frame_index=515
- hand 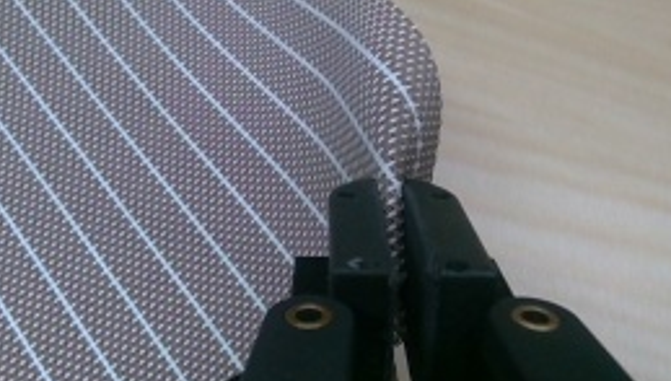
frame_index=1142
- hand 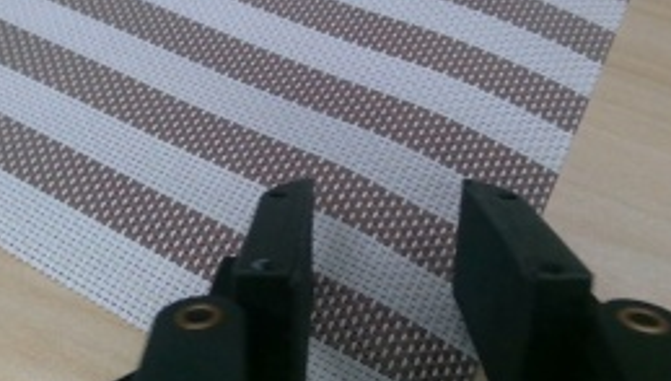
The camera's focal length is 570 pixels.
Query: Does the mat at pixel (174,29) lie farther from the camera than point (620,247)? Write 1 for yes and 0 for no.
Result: 1
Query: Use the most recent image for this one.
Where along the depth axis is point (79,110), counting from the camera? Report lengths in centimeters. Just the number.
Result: 13
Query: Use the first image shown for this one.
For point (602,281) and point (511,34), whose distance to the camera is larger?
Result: point (511,34)
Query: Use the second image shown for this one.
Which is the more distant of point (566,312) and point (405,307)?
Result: point (405,307)
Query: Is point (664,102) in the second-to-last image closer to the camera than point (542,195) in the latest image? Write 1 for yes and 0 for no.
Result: 0
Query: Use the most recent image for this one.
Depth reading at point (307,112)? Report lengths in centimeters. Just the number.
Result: 13
